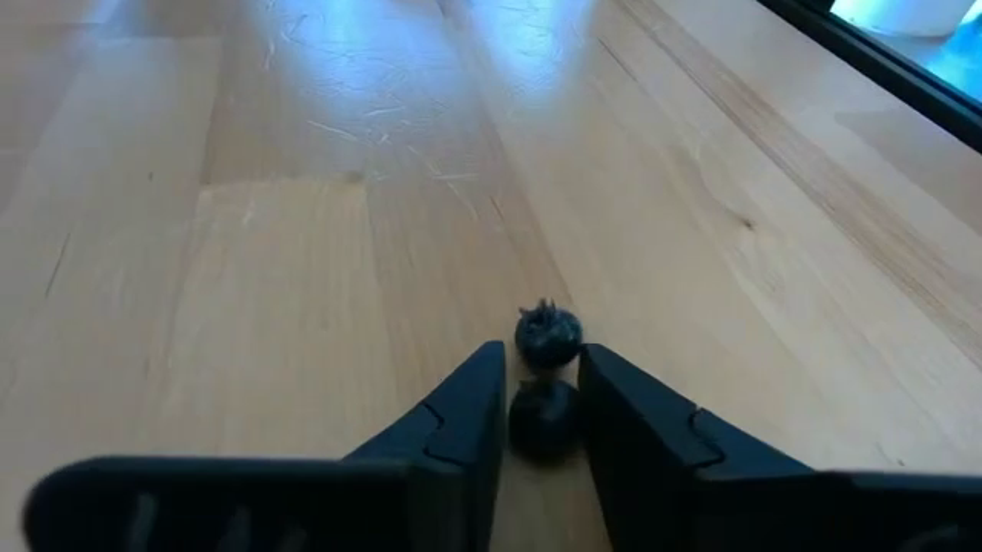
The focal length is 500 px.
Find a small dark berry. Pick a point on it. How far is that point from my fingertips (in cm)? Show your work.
Where the fingertips would meet: pixel (541, 367), depth ~ 11.0 cm
Small dark berry: pixel (547, 330), depth ~ 10.8 cm
Ahead = object depth - fingertip depth = 10.8 - 11.0 = -0.2 cm
Right of the fingertips ~ 0.1 cm
Down from the fingertips ~ -0.8 cm
Straight-line distance = sqrt(ahead**2 + right**2 + down**2) = sqrt((-0.2)**2 + 0.1**2 + (-0.8)**2) = 0.8 cm
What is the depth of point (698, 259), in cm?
13.6
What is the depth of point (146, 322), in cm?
11.0
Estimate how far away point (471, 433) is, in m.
0.067
